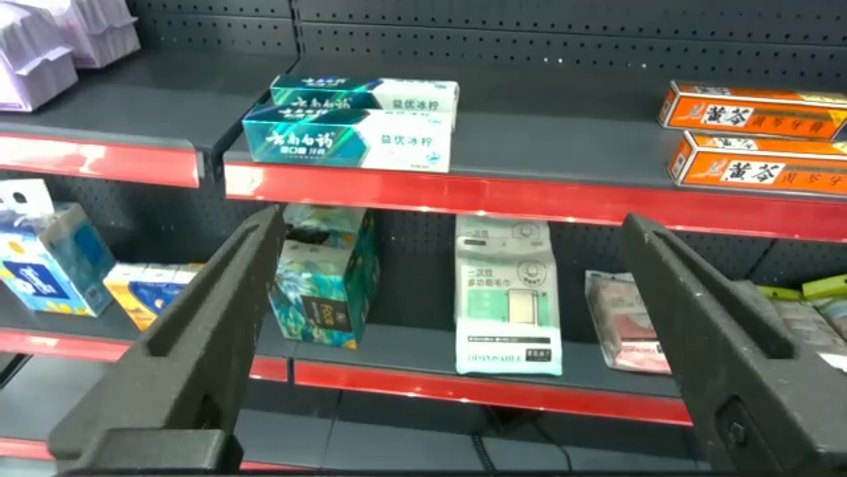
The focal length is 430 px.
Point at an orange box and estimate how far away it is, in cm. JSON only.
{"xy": [762, 164], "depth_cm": 40.9}
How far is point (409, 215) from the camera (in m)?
0.848
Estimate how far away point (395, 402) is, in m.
1.040
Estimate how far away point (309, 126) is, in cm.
42.0
